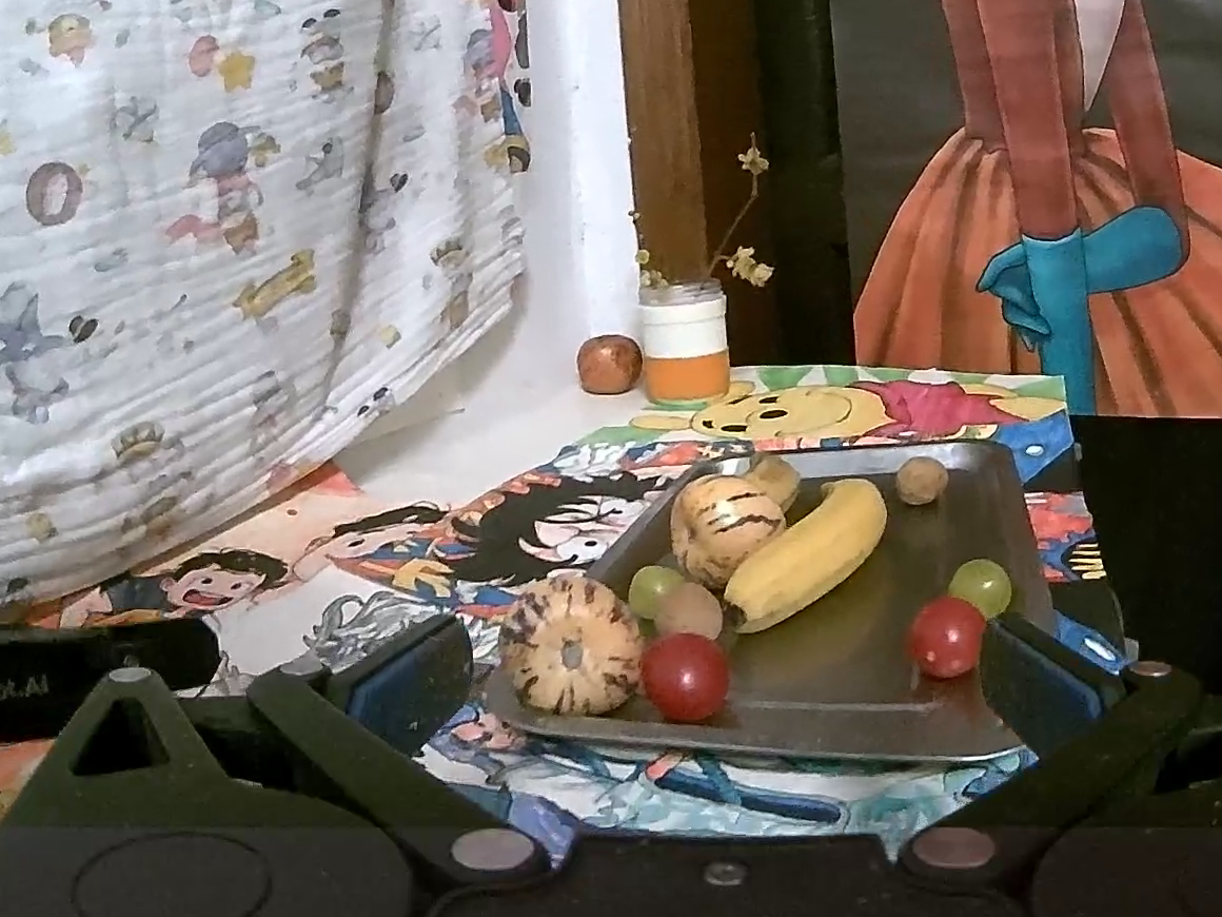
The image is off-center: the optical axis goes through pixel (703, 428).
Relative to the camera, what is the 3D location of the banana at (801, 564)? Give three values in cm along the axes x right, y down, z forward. (3.1, 5.3, 32.0)
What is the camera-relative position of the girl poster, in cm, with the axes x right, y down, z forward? (40.6, -34.9, 78.5)
